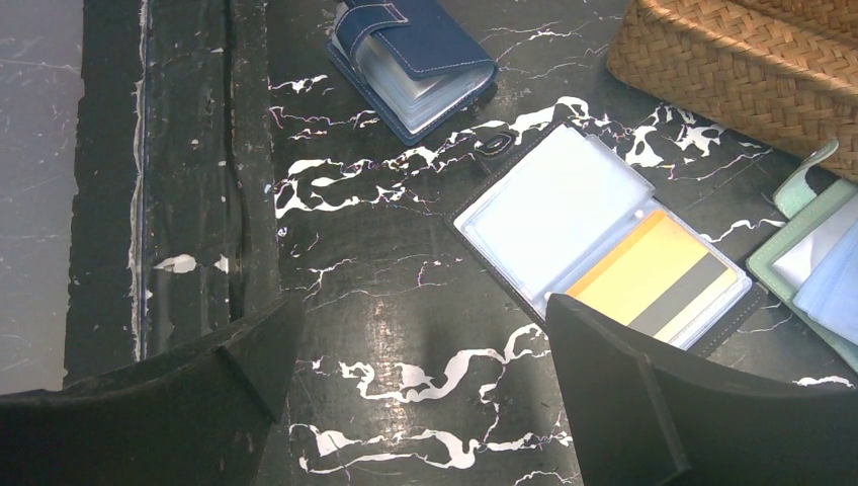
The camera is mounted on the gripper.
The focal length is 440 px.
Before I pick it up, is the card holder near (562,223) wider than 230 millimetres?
no

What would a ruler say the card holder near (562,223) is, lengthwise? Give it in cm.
14.6 centimetres

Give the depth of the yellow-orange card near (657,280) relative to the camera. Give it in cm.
24.0 centimetres

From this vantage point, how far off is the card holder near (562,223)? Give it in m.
0.257 metres

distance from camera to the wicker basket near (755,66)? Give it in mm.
214 millimetres

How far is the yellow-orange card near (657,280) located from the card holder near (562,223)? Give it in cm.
6.0 centimetres

